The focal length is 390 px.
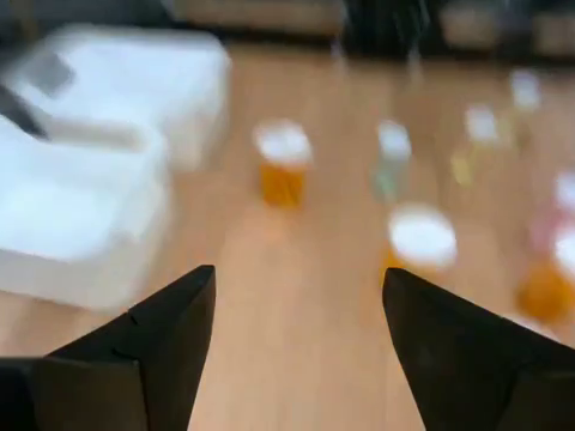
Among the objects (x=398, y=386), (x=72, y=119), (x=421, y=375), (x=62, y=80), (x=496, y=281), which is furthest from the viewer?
(x=62, y=80)

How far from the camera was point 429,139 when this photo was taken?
44.6 centimetres

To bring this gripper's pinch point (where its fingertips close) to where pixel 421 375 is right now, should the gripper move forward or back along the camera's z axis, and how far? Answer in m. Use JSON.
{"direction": "back", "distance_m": 0.024}

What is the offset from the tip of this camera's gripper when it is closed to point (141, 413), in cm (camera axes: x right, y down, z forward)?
(-2.7, 1.1, -5.1)

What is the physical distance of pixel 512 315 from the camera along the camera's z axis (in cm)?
30.3

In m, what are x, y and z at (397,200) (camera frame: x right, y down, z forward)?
(0.106, -0.014, 0.382)

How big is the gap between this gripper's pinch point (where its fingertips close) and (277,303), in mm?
202

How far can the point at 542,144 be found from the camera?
17.45 inches

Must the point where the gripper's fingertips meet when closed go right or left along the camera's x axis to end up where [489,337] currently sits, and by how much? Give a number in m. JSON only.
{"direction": "right", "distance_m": 0.030}

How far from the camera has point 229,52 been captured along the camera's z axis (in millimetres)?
577

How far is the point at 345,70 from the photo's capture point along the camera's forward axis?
54.6 cm

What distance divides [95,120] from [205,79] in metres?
0.117

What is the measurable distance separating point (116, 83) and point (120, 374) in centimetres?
50.6

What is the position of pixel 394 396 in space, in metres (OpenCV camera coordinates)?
(0.071, 0.121, 0.261)

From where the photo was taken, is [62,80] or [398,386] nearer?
[398,386]

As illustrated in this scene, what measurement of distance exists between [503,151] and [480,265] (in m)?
0.167

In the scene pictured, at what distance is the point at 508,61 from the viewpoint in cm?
56.0

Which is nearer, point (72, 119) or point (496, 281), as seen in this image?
point (496, 281)

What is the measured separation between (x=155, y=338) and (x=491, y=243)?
0.349m

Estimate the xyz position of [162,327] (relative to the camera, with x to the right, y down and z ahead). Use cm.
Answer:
(-2.3, 2.0, 6.8)

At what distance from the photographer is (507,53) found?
0.559 metres

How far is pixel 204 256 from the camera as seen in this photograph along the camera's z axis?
13.11 inches

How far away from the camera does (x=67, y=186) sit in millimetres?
373

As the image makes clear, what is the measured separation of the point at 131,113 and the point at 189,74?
8.7 centimetres

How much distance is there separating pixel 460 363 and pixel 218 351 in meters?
0.233

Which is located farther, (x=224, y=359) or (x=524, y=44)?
(x=524, y=44)

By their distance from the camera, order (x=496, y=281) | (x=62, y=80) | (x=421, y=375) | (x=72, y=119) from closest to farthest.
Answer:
(x=421, y=375) → (x=496, y=281) → (x=72, y=119) → (x=62, y=80)
